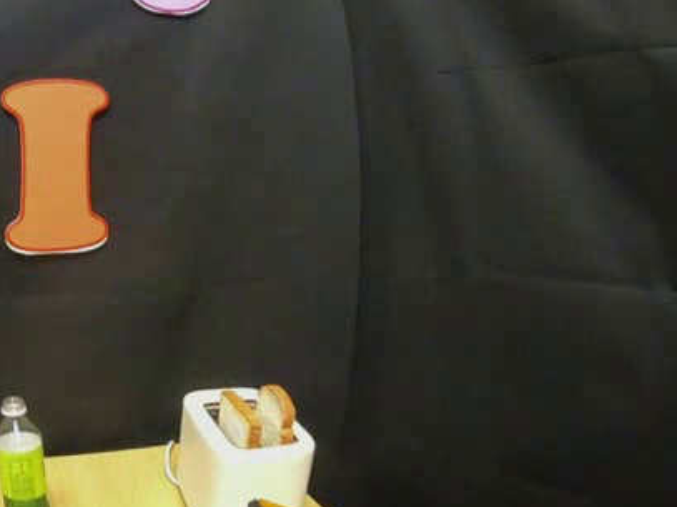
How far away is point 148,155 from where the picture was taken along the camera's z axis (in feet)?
2.512

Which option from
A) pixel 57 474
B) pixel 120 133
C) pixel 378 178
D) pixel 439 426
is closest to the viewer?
pixel 57 474

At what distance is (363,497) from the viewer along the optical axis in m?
0.947

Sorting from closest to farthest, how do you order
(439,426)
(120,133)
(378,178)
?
1. (120,133)
2. (439,426)
3. (378,178)

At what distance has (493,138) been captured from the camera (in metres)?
0.824

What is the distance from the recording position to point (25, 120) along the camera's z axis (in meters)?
0.651

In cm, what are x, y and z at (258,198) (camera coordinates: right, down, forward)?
(-13.1, -10.3, 87.9)

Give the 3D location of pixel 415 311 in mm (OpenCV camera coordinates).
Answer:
(138, 110, 920)

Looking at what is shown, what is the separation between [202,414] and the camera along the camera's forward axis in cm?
57.4

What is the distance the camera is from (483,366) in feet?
2.715

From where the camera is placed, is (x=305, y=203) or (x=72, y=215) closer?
(x=72, y=215)

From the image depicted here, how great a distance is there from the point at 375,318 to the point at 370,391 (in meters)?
0.153

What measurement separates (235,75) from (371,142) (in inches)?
11.32

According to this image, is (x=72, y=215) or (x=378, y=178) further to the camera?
(x=378, y=178)

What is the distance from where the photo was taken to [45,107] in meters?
0.666

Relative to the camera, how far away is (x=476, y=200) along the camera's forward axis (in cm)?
84.8

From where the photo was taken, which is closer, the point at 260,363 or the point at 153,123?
the point at 153,123

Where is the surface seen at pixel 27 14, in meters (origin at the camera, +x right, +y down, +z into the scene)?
(-0.429, -0.434, 0.634)

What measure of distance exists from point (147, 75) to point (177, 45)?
0.272 ft

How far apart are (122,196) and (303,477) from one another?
523 millimetres

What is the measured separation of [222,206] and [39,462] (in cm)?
52.4

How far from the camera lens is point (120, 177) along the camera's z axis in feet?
2.438

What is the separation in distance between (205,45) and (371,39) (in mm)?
340
